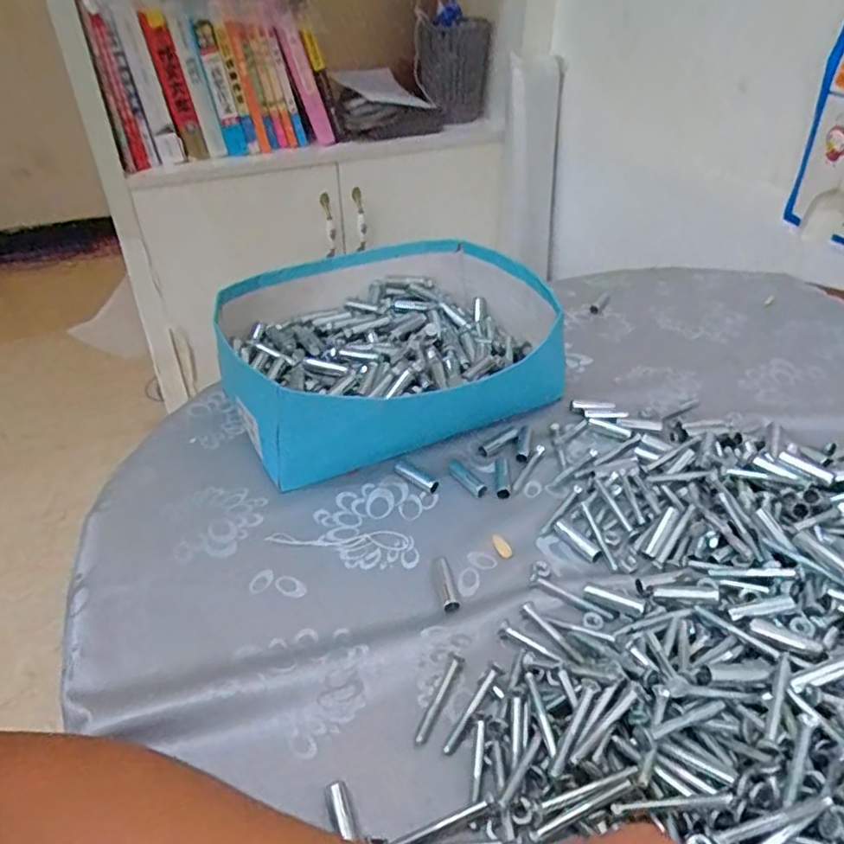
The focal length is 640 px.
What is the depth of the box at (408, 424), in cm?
59.5
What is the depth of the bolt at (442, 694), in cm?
36.5
